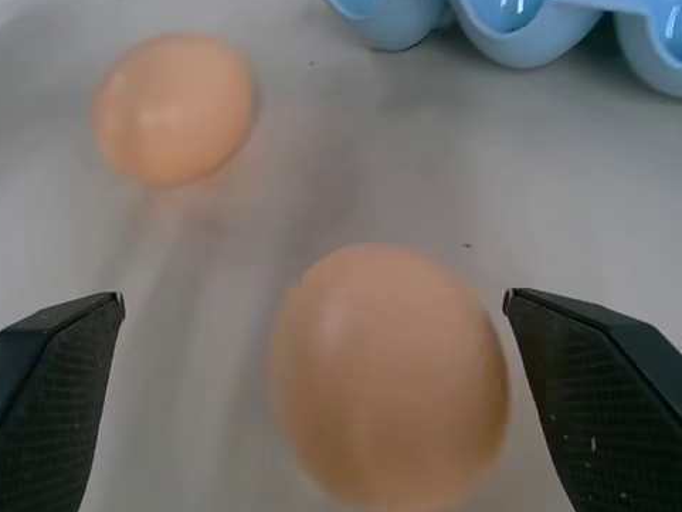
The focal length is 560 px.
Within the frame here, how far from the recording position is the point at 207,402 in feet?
0.370

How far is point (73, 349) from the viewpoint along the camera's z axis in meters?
0.077

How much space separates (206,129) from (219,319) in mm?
56

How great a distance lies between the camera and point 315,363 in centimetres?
8.9

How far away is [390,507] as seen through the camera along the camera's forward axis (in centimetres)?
8.8

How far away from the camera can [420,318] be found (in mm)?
89

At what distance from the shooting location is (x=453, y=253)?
0.445 ft

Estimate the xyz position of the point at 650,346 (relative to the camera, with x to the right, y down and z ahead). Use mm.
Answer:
(39, 12, 74)

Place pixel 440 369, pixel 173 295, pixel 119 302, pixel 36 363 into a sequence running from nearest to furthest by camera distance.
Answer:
pixel 36 363
pixel 440 369
pixel 119 302
pixel 173 295

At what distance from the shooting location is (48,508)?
66 mm

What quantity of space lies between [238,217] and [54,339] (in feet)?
0.272

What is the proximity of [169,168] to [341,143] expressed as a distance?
5.0 cm

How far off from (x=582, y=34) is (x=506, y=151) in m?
0.037

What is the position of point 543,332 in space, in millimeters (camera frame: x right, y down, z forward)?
(32, 12, 92)

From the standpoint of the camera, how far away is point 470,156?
0.513 ft

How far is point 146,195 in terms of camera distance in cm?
15.9

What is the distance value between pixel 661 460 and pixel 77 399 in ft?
0.248

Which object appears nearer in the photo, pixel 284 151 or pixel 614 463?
pixel 614 463

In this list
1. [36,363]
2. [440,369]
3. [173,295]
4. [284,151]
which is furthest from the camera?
[284,151]

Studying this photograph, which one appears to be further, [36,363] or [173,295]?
[173,295]

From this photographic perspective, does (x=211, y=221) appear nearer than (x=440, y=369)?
No

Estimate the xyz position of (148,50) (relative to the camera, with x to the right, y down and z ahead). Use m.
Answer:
(-0.053, -0.057, 0.150)
